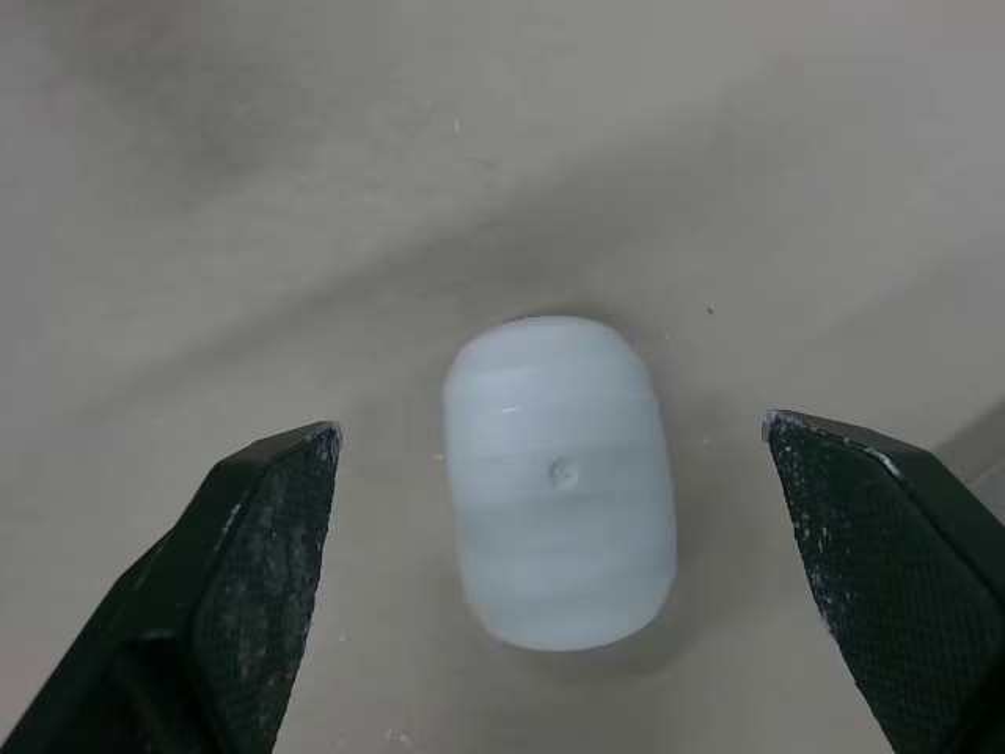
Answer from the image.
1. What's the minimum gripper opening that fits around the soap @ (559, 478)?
4.1 cm
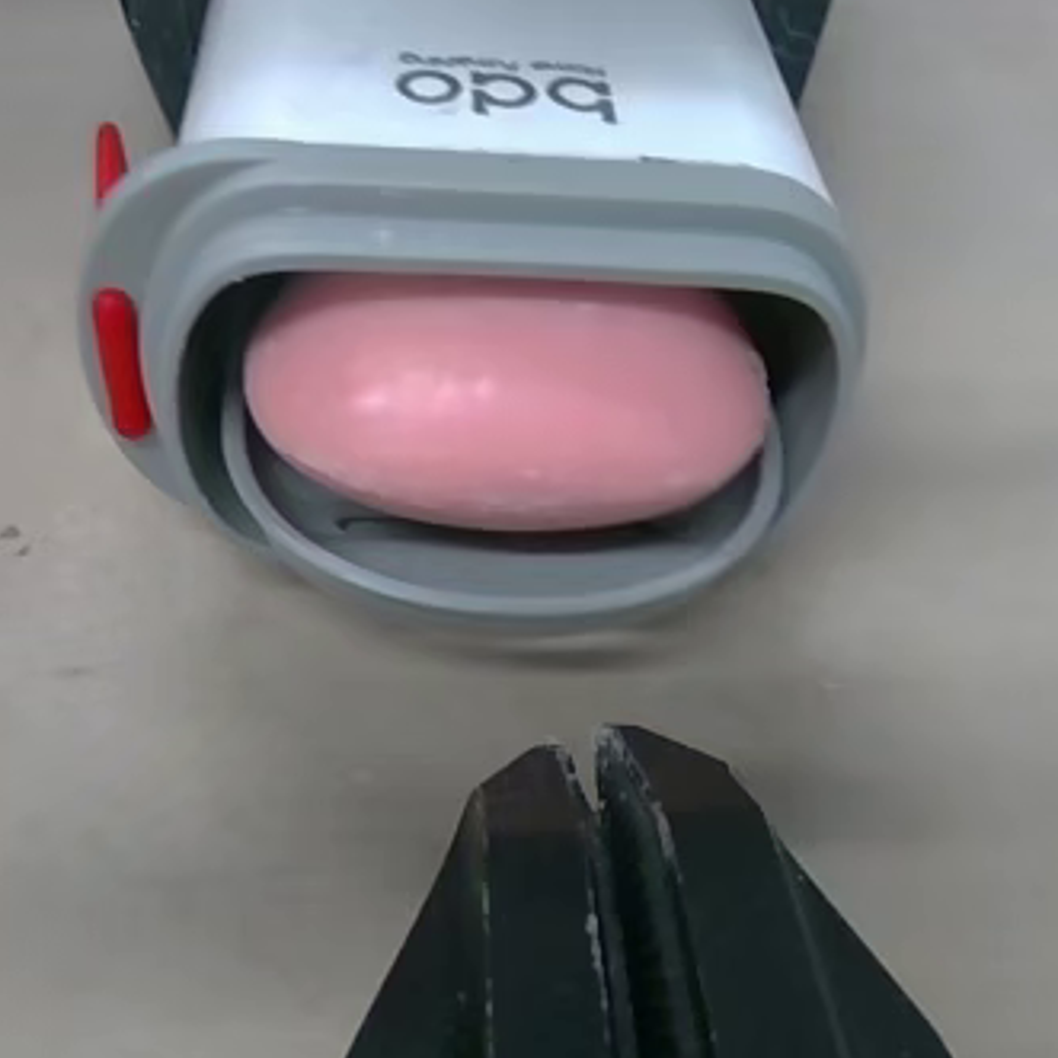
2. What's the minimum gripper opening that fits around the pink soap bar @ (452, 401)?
2.3 cm
